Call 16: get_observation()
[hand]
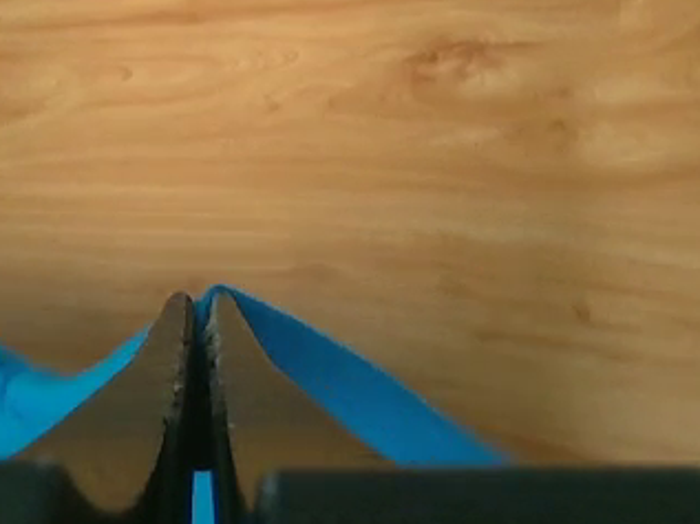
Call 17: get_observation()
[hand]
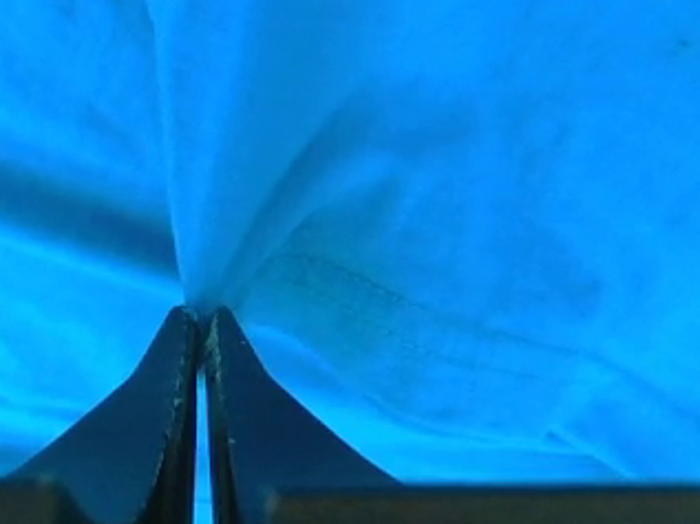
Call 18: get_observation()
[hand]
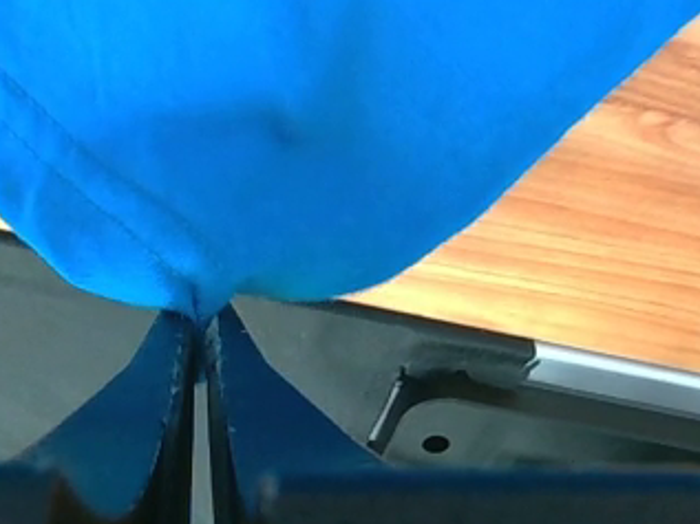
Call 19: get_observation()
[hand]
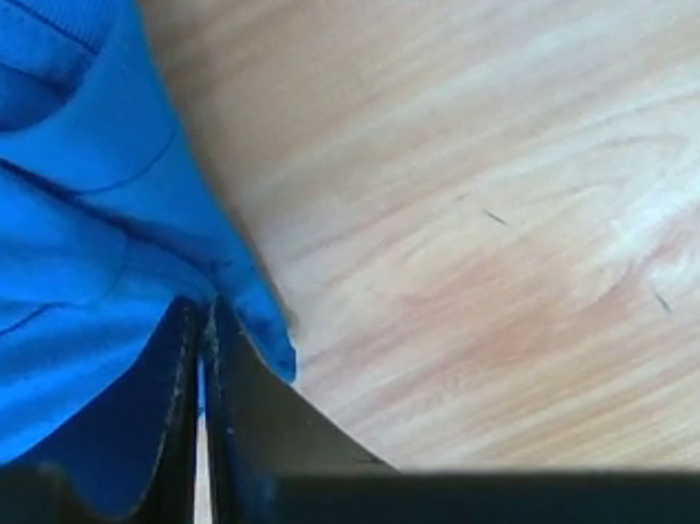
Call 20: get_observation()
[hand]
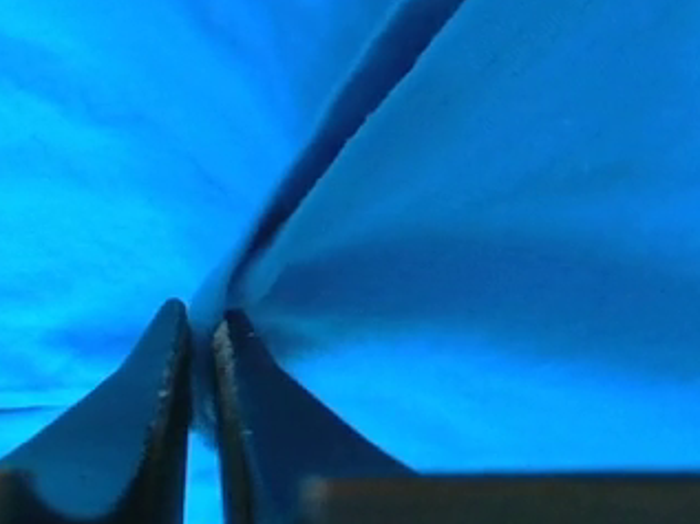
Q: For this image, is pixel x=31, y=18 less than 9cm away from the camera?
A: No.
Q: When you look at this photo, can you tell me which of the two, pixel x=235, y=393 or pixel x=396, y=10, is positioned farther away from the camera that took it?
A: Pixel x=396, y=10.
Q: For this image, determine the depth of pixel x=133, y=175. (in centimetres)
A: Around 18.6cm.
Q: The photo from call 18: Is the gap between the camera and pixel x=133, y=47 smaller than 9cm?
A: No.
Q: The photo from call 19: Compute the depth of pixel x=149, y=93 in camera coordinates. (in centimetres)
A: Around 12.7cm.
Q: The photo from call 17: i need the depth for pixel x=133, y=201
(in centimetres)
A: Around 15.9cm.
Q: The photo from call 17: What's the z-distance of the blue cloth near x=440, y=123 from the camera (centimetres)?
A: Around 16.0cm.
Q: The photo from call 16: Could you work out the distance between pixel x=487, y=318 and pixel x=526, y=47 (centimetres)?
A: Around 12.0cm.
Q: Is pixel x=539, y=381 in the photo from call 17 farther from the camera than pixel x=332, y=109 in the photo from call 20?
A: Yes.
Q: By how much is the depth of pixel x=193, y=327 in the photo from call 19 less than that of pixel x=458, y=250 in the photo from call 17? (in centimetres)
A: 4.6cm.
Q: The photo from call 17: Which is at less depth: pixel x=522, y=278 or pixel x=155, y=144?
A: Pixel x=155, y=144.
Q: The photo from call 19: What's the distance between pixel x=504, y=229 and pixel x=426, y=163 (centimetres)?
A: Around 2.1cm.
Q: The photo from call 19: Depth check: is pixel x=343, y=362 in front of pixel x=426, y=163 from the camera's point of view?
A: No.
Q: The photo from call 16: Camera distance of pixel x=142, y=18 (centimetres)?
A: Around 44.5cm.
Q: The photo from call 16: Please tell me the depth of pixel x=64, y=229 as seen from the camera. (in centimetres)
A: Around 43.9cm.
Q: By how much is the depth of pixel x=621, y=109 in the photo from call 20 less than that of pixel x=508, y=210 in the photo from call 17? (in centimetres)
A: 2.9cm.
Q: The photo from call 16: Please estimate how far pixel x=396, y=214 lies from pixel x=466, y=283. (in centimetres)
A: Around 4.3cm.
